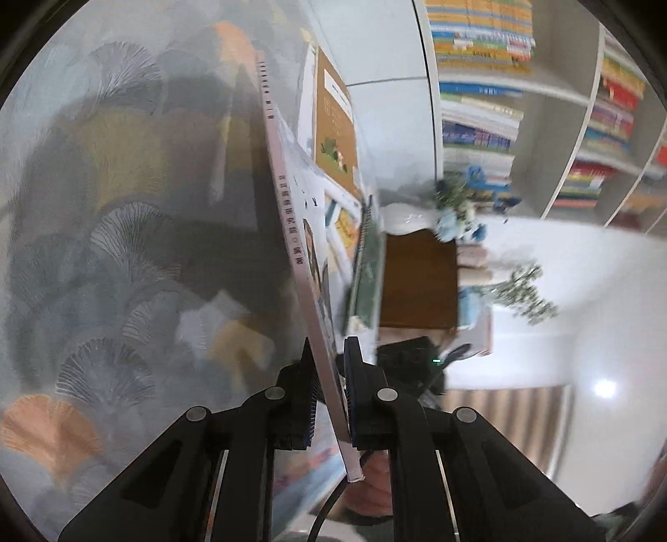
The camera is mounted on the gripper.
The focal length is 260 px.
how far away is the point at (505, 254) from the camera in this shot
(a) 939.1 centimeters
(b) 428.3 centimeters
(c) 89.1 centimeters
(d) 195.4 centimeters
(c)
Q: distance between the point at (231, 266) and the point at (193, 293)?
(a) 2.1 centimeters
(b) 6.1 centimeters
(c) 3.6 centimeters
(c)
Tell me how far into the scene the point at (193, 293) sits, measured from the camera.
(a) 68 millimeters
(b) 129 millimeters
(b)
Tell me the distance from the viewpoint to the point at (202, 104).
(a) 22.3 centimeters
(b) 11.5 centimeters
(b)
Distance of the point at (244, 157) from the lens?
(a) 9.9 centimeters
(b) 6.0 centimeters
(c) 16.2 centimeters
(c)
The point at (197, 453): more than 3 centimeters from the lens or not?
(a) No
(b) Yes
(b)
